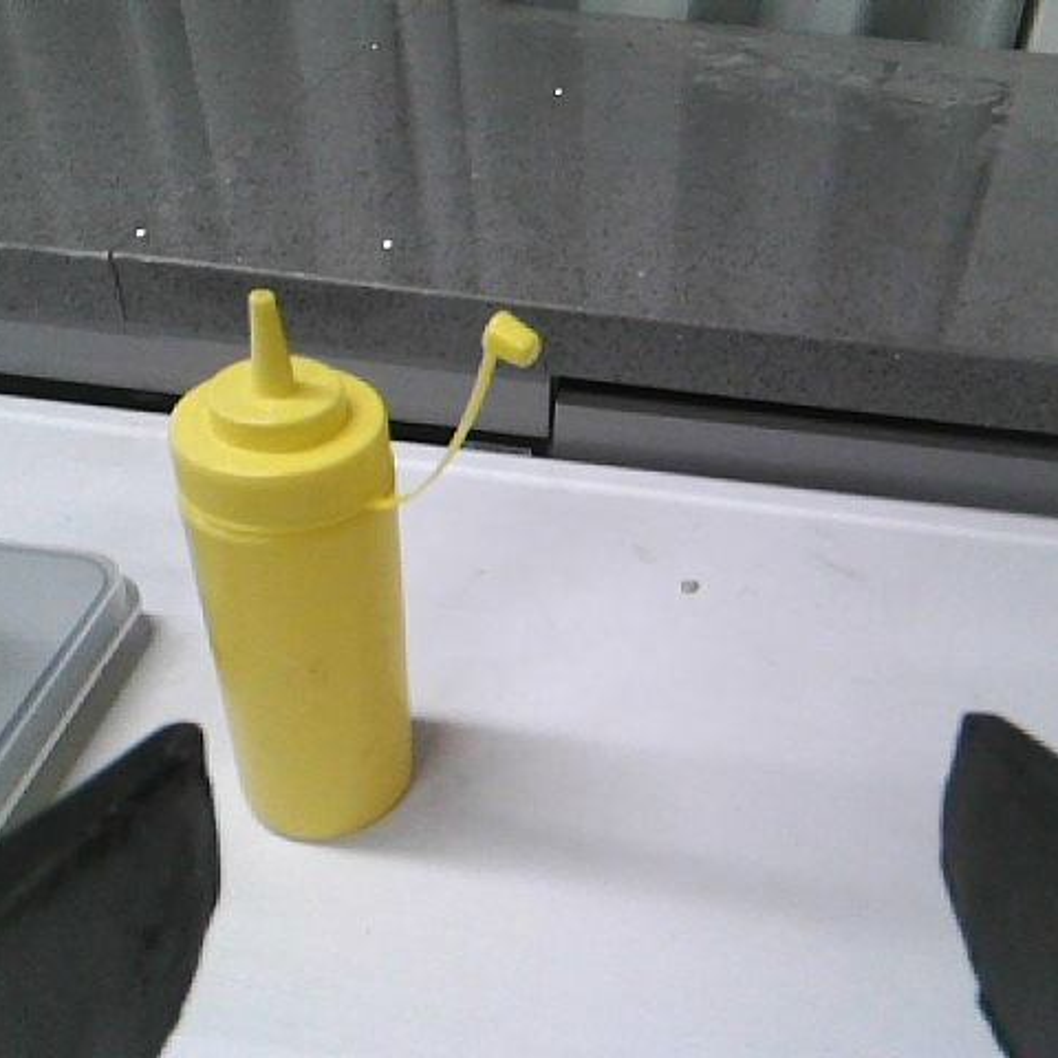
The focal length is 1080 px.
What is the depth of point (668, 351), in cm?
53.4
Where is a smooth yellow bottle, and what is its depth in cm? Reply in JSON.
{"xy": [285, 463], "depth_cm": 29.1}
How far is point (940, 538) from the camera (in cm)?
55.0
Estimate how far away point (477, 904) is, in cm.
37.3
